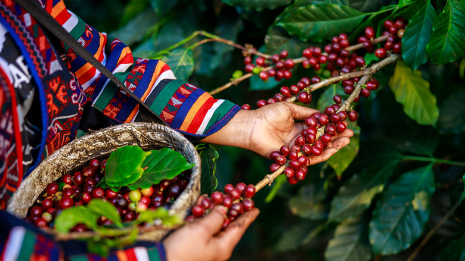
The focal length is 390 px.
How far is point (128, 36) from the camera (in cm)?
89.7
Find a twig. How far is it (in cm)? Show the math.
Location: (342, 108)
Opposite edges: (255, 190), (394, 54)
Apparent size = sqrt((394 - 255)^2 + (190 - 54)^2) = 194 px
Real size ≈ 28.1 cm
Distance = focal length * real size / apparent size = 390 * 28.1 / 194 = 56.5 cm
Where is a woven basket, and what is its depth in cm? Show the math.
Location: (103, 149)
Opposite edges: (21, 183), (198, 157)
Apparent size = sqrt((198 - 21)^2 + (183 - 157)^2) = 179 px
Real size ≈ 23.3 cm
Distance = focal length * real size / apparent size = 390 * 23.3 / 179 = 50.8 cm
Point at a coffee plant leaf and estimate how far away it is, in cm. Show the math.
Location: (321, 21)
Opposite edges: (278, 25), (366, 14)
Apparent size = sqrt((366 - 278)^2 + (25 - 14)^2) = 89 px
Real size ≈ 14.5 cm
Distance = focal length * real size / apparent size = 390 * 14.5 / 89 = 63.5 cm
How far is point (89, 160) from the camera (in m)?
0.540
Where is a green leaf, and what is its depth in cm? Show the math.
Location: (402, 212)
Opposite edges: (376, 254), (431, 163)
Apparent size = sqrt((431 - 376)^2 + (254 - 163)^2) = 106 px
Real size ≈ 18.2 cm
Distance = focal length * real size / apparent size = 390 * 18.2 / 106 = 67.0 cm
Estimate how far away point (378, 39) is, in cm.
60.6
